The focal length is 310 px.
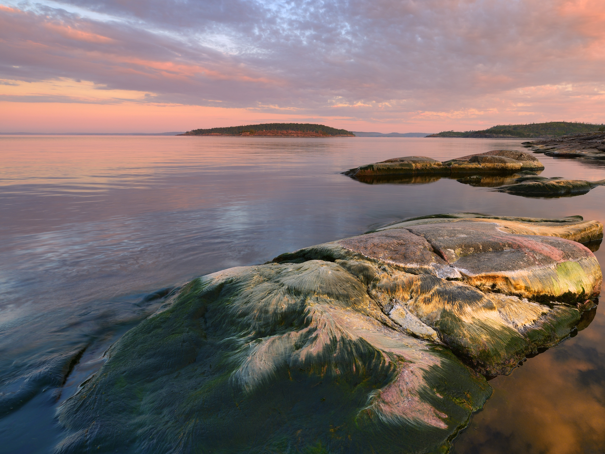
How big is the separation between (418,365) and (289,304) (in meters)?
1.44

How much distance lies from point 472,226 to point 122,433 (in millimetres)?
5500

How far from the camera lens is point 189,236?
7936 mm

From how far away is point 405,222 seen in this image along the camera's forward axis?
24.7 feet

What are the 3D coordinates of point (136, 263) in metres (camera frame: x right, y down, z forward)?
(-3.23, 0.72, 6.19)

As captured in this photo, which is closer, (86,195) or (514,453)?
(514,453)

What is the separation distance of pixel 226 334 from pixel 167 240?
4.93m

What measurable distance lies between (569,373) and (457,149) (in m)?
48.3

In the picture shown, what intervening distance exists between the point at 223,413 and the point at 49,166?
26.7 meters

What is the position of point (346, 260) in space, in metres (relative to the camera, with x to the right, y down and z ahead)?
(0.64, 0.48, 4.37)

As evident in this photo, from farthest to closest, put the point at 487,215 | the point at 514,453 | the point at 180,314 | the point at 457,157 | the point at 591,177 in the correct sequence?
the point at 457,157, the point at 591,177, the point at 487,215, the point at 180,314, the point at 514,453

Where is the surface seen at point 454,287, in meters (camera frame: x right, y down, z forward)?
(1.82, 0.72, 3.59)

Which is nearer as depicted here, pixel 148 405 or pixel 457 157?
pixel 148 405

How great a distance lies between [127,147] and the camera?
2122 inches

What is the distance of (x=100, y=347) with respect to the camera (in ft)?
12.4

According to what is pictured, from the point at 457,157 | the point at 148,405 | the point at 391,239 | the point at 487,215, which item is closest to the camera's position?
the point at 148,405

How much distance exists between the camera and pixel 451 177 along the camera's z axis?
19.2m

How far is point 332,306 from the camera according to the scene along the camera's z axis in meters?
3.36

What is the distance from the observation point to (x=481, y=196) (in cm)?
1303

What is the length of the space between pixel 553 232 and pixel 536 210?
5447mm

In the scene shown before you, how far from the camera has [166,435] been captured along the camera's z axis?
229 cm

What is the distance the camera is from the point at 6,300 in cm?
480

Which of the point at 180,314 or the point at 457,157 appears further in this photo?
the point at 457,157
